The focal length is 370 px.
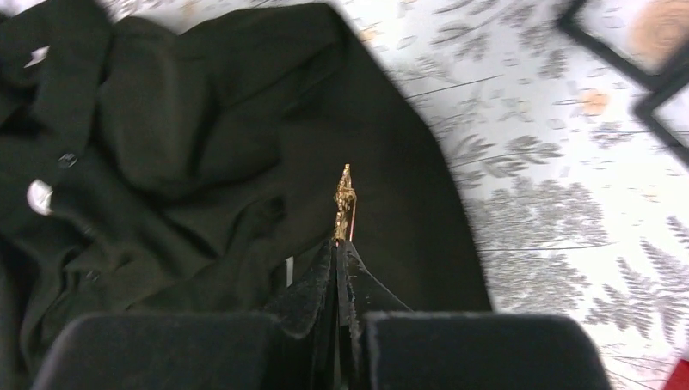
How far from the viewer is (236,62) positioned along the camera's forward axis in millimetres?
232

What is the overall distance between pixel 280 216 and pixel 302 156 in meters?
0.052

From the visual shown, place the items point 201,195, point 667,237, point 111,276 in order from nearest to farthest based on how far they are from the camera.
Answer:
1. point 667,237
2. point 201,195
3. point 111,276

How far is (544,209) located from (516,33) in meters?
0.116

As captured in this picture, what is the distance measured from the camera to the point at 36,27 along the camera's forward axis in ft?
1.111

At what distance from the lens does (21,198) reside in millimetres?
374

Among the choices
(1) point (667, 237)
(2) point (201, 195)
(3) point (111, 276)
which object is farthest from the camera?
(3) point (111, 276)

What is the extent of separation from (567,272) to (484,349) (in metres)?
0.269

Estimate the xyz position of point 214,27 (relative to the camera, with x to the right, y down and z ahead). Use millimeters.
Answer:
(-79, -102, 225)

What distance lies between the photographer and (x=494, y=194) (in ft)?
0.854

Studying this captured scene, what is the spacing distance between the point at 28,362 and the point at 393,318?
0.558 m

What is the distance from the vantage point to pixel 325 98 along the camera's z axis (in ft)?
0.855

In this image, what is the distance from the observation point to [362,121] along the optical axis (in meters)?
0.254

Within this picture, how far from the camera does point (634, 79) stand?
0.221m

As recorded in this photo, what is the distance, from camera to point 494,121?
251 millimetres

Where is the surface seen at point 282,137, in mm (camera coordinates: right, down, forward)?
(-45, -42, 268)

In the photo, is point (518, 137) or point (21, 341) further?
point (21, 341)

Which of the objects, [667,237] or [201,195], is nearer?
[667,237]

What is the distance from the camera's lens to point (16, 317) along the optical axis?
40.1 cm

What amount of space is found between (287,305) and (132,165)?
307 mm

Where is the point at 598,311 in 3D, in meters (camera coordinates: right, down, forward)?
(0.175, 0.081, 0.255)

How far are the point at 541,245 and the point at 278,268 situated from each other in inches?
7.79

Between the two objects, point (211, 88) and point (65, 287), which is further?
point (65, 287)
